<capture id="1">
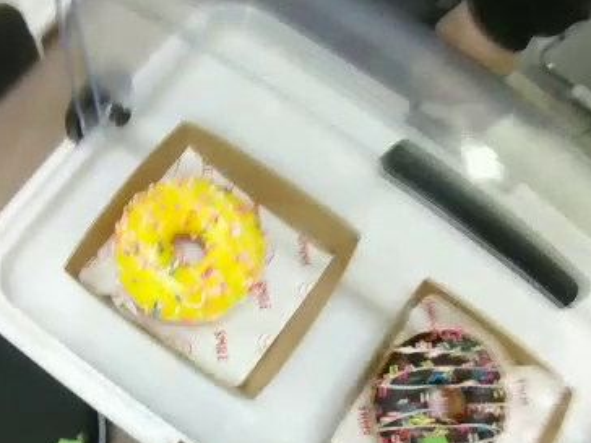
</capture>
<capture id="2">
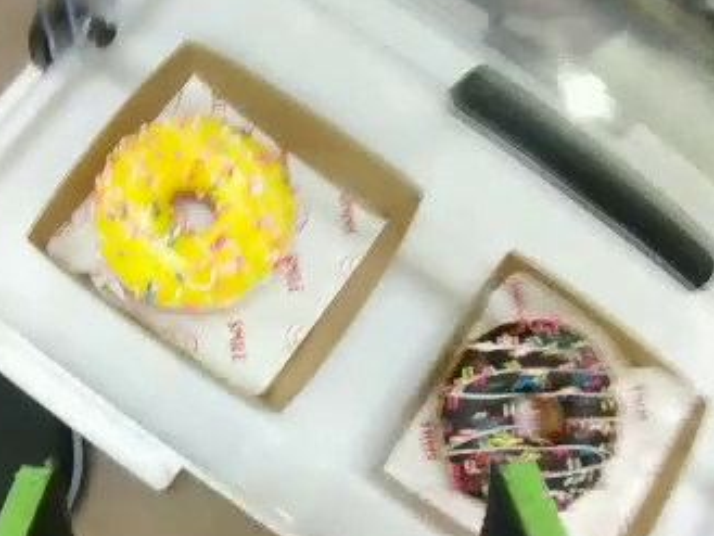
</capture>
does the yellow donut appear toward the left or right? left
